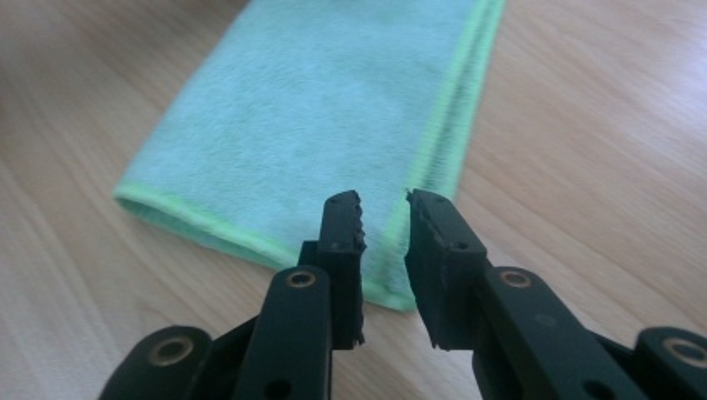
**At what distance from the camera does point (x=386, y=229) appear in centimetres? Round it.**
13

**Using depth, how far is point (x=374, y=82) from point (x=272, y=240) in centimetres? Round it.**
9

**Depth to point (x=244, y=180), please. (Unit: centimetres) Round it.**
15

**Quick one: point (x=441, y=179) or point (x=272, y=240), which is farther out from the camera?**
point (x=441, y=179)

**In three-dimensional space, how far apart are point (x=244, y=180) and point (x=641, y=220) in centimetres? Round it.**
16

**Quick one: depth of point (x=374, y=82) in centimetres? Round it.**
17

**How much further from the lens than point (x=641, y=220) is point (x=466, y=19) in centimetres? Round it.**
5

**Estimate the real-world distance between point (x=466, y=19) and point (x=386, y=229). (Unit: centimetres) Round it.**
13

